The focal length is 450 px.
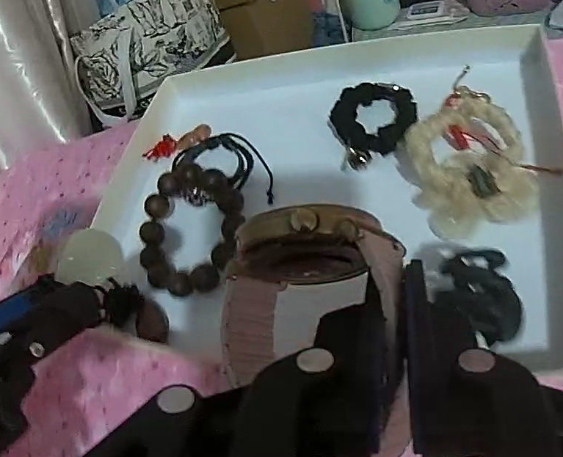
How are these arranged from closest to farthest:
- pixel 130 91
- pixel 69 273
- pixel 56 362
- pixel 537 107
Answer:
pixel 69 273
pixel 537 107
pixel 56 362
pixel 130 91

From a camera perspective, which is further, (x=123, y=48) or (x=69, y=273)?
(x=123, y=48)

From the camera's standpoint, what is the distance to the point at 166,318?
0.299 metres

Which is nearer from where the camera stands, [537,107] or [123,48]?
[537,107]

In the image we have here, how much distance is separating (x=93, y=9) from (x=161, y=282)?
0.634m

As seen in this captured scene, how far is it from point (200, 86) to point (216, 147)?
0.073 meters

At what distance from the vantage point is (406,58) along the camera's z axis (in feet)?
1.025

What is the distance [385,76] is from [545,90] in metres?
0.126

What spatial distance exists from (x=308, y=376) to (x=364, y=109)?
0.274m

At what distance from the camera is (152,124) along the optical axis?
389 mm

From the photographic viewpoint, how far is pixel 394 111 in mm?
308

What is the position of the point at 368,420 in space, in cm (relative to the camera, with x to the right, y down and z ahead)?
(1.3, 3.4, 7.3)

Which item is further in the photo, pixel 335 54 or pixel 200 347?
pixel 335 54

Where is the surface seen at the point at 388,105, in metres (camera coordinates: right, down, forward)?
(0.077, -0.089, 0.314)

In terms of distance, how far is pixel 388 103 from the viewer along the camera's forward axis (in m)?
0.315

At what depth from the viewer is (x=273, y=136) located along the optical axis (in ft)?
1.135

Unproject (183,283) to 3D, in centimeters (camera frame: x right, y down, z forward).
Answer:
(-6.5, 3.7, 29.1)

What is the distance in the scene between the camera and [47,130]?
0.566m

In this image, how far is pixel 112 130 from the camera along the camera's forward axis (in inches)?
18.19

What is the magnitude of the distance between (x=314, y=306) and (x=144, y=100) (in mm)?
617

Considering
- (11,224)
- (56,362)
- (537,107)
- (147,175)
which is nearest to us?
(537,107)

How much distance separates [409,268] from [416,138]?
16.0 cm

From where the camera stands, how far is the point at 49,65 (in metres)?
0.535
